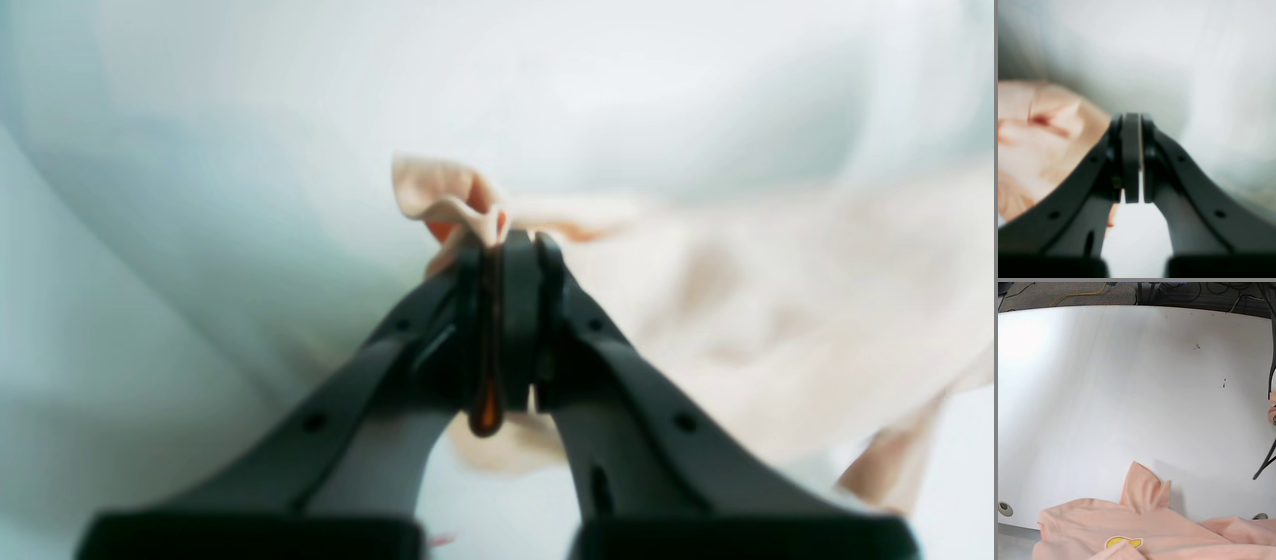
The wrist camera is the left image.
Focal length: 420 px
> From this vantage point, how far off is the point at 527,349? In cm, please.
I'd say 9.8 cm.
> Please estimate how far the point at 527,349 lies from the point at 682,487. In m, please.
Roughly 0.048 m in a straight line.
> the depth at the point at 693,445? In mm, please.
60 mm.
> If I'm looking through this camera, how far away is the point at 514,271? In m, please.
Roughly 0.100 m.
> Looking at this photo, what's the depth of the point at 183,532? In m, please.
Looks like 0.040 m.
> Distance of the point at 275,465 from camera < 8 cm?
yep
